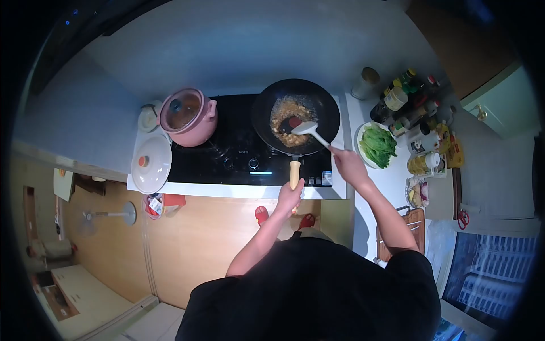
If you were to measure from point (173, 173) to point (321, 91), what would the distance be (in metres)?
0.735

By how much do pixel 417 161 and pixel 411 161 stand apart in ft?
0.125

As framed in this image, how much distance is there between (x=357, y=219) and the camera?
24.75 inches

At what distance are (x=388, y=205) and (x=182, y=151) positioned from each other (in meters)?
0.809

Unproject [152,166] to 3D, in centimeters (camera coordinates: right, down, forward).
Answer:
(-63.2, -6.0, 73.8)

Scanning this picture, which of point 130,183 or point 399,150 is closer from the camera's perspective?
point 399,150

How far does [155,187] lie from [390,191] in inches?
43.13

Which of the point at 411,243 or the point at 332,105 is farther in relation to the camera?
the point at 332,105

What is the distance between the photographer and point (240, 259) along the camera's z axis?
0.434 m

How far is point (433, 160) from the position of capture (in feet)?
1.573

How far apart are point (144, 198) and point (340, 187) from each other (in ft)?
4.589

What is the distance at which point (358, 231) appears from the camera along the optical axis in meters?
0.621

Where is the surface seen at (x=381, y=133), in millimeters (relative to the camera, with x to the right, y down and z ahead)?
(435, -183, 615)

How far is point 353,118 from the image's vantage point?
0.678m

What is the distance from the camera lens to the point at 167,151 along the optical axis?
742 millimetres

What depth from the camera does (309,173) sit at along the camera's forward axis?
29.41 inches

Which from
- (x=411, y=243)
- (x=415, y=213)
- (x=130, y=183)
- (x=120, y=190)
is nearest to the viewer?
(x=411, y=243)

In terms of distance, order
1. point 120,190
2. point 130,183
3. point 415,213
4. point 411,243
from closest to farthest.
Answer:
1. point 411,243
2. point 415,213
3. point 130,183
4. point 120,190

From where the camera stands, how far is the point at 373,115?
2.154 feet

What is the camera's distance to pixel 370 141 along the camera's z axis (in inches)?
24.03

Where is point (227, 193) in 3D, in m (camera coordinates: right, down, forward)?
(-0.203, 0.064, 0.718)

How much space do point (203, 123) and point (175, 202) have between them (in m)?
1.015
